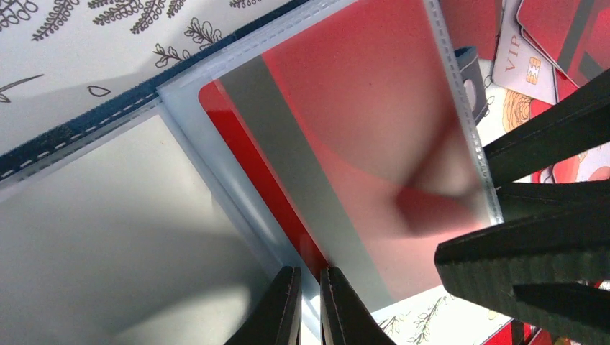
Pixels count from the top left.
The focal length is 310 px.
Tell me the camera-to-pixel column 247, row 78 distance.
7.2 cm
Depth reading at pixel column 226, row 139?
7.7 cm
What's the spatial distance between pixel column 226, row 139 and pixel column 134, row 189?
2.6 cm
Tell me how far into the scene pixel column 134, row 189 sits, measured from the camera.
7.6 cm
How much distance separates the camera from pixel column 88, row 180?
7.2 cm
